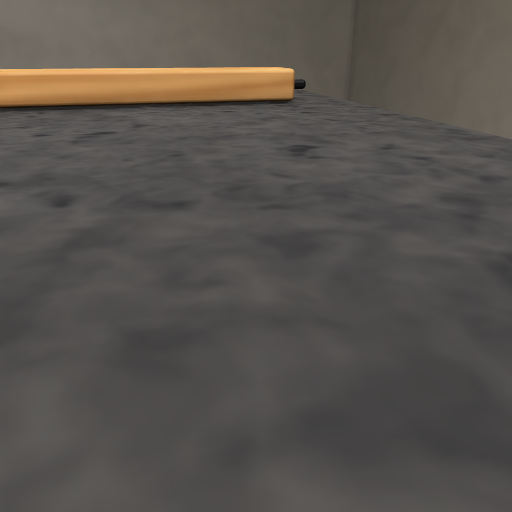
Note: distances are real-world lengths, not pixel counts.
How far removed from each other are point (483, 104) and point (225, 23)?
244.9 cm

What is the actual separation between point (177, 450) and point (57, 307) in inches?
3.76

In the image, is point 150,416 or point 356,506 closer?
point 356,506

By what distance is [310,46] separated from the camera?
14.350ft

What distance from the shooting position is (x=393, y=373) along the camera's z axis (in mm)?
148

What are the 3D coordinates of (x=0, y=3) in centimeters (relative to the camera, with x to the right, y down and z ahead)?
(-209.4, -207.0, 363.6)

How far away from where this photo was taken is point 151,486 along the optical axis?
0.359ft

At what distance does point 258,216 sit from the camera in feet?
0.941

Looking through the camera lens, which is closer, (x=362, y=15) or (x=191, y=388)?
(x=191, y=388)

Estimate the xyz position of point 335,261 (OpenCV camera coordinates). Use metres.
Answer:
(0.041, 0.003, 0.226)

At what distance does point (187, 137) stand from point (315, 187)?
0.255 meters

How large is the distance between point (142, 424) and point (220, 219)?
17.0cm

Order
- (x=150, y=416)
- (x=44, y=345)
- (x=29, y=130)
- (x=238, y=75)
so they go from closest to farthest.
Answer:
(x=150, y=416)
(x=44, y=345)
(x=29, y=130)
(x=238, y=75)

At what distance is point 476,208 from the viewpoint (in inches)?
11.89

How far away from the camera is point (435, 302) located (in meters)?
0.189

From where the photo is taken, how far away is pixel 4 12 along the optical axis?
3667mm

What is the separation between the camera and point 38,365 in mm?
151

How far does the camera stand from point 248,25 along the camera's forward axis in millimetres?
4159

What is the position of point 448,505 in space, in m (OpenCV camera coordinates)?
(0.046, 0.059, 0.105)

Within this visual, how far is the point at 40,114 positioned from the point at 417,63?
3423 mm

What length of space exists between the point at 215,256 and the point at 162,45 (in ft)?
14.294

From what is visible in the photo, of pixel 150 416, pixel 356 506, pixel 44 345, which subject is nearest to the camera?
pixel 356 506

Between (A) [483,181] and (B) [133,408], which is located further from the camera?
(A) [483,181]
